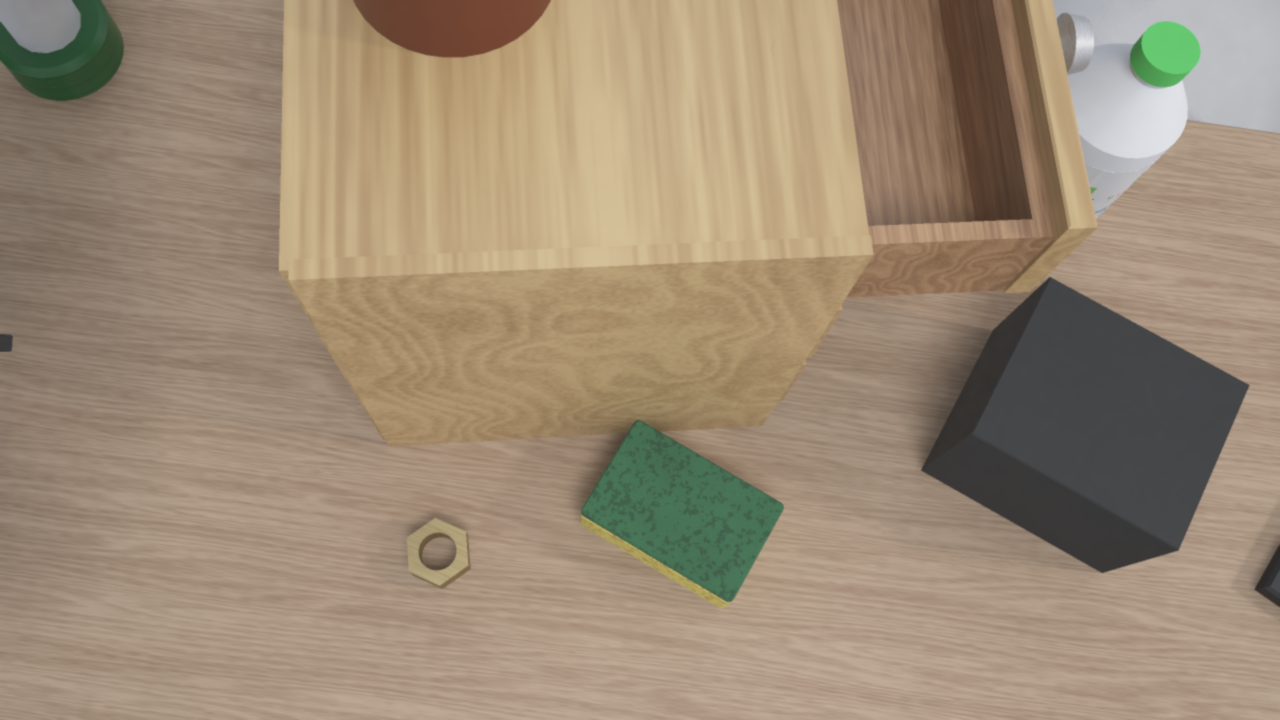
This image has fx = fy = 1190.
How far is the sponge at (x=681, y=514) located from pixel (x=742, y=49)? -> 268mm
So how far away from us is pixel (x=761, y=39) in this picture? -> The camera is 474mm from pixel (x=761, y=39).
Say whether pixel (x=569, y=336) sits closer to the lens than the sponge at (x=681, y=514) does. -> yep
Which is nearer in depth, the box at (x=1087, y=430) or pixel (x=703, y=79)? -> Closer: pixel (x=703, y=79)
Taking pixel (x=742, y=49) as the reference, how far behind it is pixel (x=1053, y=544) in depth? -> 214mm, approximately.
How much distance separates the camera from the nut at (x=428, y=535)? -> Somewhere near 653mm.
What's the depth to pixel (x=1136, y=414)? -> It's roughly 619mm from the lens.
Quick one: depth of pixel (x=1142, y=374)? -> Depth: 626mm.
